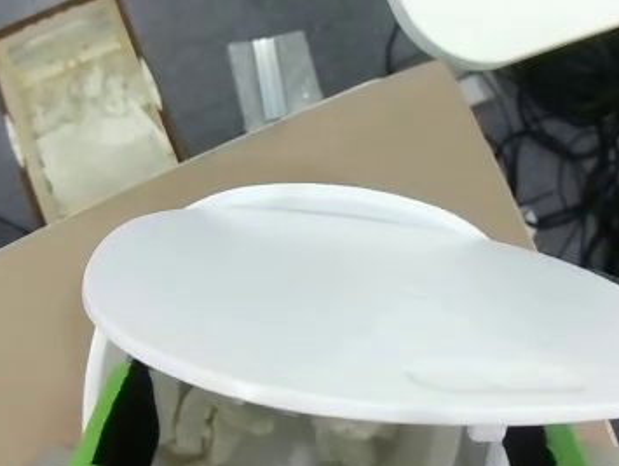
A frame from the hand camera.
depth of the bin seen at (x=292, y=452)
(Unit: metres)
~0.272 metres
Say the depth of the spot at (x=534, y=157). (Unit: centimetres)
~130.0 centimetres
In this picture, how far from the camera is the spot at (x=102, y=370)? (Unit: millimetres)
~161 millimetres
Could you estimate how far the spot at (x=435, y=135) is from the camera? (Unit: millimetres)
~328 millimetres
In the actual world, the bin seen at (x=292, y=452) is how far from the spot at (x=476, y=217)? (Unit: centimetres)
~15.4 centimetres
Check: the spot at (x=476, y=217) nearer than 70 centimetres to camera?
yep
